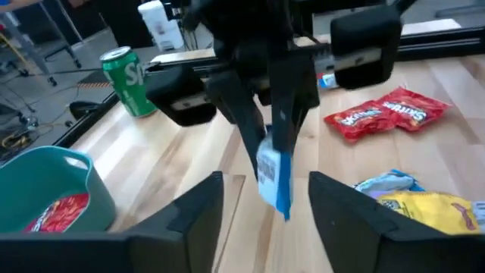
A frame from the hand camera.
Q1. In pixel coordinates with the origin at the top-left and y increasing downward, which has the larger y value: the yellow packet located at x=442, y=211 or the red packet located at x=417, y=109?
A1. the yellow packet

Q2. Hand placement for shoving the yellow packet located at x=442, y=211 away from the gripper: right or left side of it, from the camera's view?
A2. left

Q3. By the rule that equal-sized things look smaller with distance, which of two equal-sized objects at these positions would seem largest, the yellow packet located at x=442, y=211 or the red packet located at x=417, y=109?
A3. the yellow packet

